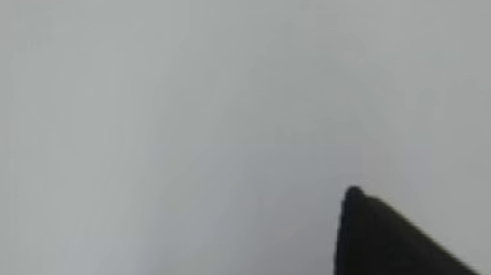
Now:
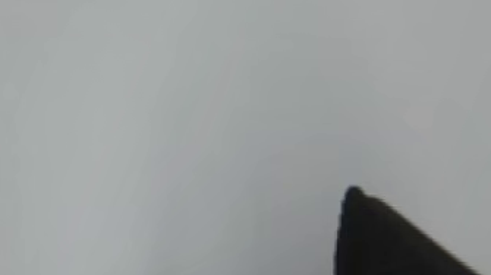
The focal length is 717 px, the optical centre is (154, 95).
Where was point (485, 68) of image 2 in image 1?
[483, 54]
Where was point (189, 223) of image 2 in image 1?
[188, 208]
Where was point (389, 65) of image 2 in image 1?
[387, 51]
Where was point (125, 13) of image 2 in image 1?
out of view
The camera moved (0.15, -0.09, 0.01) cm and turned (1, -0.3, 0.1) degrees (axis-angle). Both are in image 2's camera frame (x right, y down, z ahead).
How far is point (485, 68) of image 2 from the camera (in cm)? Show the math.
Match in image 1: (483, 54)
Lens distortion: small
With the camera's turn undone = (483, 54) rotated by (-1, 0.3, -0.1) degrees = (487, 66)
Parallax in x = 487 − 485 = 2 px, too small to triangulate
Depth ≈ 40.5 cm
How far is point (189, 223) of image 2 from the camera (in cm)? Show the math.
Match in image 1: (188, 208)
Lens distortion: small
With the camera's turn undone = (188, 208) rotated by (-1, 0.3, -0.1) degrees = (192, 221)
Parallax in x = 192 − 189 = 3 px, too small to triangulate
Depth ≈ 36.1 cm
